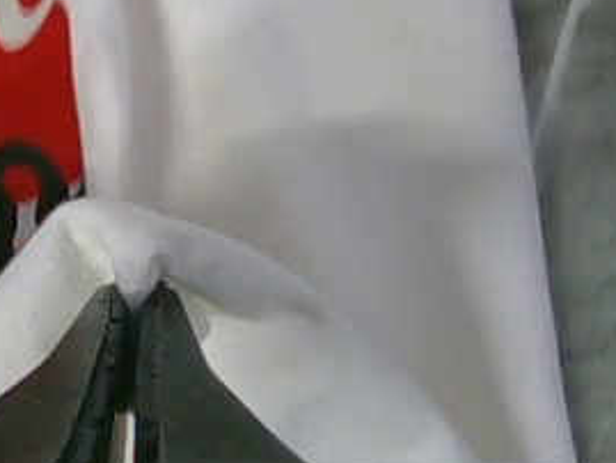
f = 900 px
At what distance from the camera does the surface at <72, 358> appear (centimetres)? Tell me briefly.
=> The depth of the surface at <72, 358> is 10.7 centimetres.
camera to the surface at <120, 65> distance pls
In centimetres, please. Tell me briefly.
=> Along the camera's viewing axis, the surface at <120, 65> is 18.8 centimetres out.
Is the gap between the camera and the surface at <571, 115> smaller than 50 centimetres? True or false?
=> true
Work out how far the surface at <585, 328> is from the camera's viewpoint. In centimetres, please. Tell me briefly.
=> Seen from the camera, the surface at <585, 328> lies at a depth of 20.0 centimetres.
